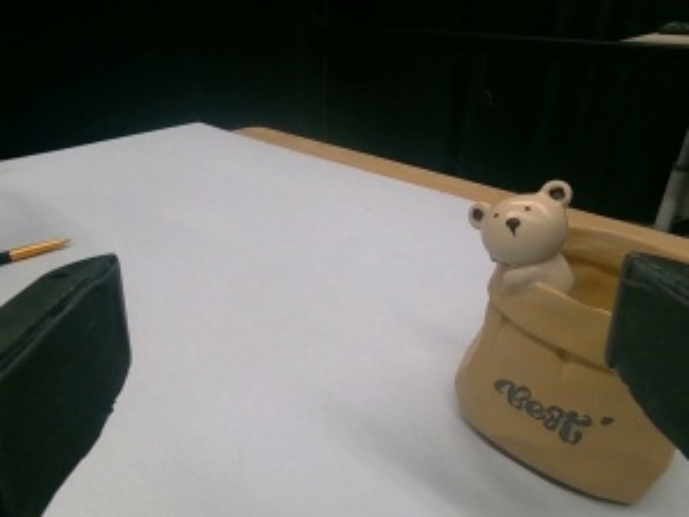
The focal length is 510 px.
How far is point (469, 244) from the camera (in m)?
0.37
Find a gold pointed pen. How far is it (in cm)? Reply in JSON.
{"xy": [28, 251], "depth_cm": 35.1}
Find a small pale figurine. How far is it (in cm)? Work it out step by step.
Position in the image: (523, 223)
Endpoints: (520, 195), (520, 286)
Apparent span = 286 - 195 = 91 px
Actual span ≈ 3.1 cm
Depth = focal length * actual span / apparent span = 510 * 3.1 / 91 = 17.4 cm
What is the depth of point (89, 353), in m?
0.08
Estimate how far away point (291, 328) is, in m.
0.28
